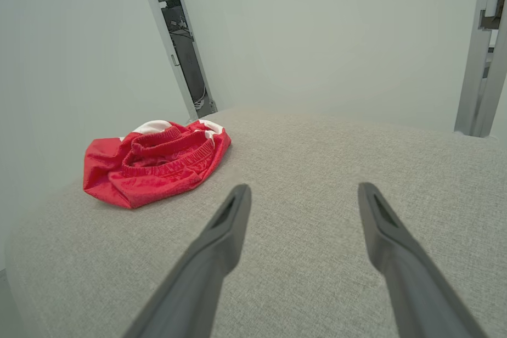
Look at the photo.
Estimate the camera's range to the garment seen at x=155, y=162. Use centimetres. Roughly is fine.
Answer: approx. 37 cm
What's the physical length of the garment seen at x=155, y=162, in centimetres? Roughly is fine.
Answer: approx. 20 cm
